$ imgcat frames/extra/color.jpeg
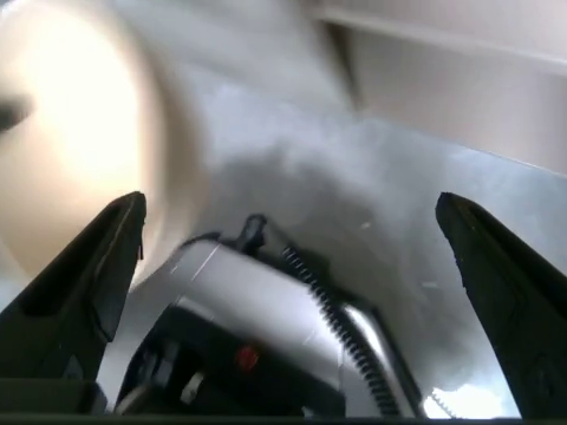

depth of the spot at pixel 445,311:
0.642 m
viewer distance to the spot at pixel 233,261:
0.501 m
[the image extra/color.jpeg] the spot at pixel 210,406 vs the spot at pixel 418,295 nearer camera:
The spot at pixel 210,406
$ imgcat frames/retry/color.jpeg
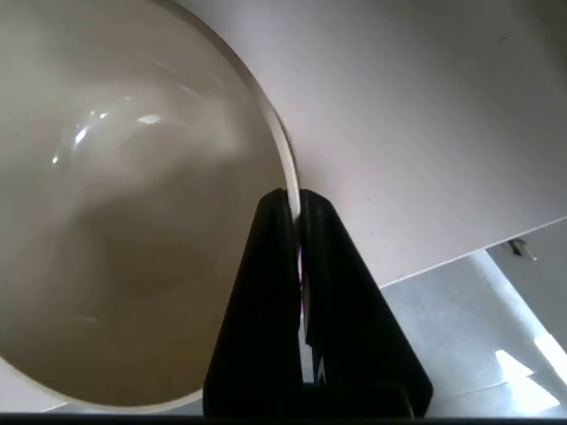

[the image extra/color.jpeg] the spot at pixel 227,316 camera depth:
0.507 m
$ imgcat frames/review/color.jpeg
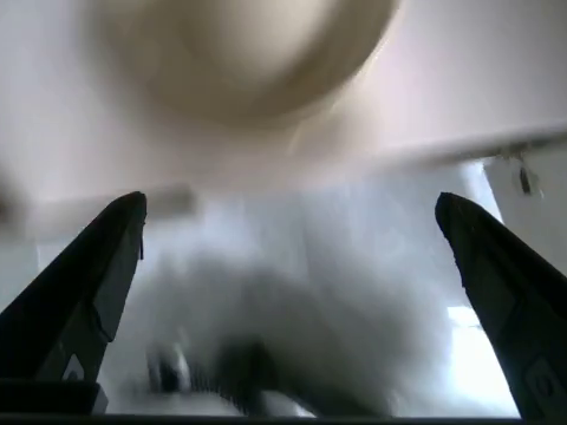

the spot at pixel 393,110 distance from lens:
0.215 m
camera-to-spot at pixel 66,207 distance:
0.255 m
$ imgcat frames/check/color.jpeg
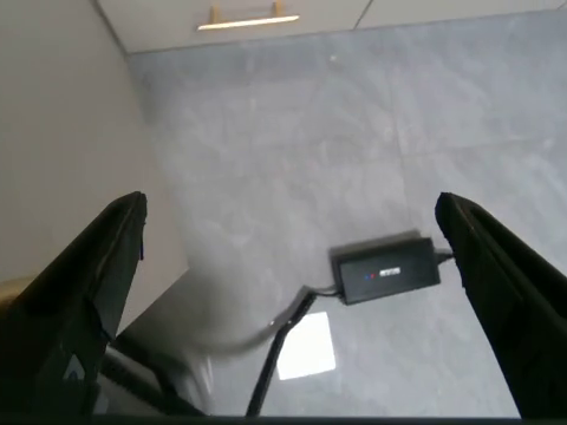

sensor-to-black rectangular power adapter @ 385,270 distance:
0.765 m
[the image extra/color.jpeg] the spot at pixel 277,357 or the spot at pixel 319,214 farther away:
The spot at pixel 319,214
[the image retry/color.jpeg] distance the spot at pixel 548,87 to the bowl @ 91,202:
0.220 m
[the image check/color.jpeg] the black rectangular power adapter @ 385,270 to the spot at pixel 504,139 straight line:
0.414 m
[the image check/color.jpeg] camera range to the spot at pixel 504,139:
0.872 m
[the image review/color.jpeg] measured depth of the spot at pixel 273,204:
0.664 m
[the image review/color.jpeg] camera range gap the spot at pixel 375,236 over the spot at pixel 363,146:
0.402 m
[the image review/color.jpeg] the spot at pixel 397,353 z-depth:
0.640 m
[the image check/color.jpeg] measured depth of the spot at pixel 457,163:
0.854 m
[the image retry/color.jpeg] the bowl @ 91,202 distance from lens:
0.179 m
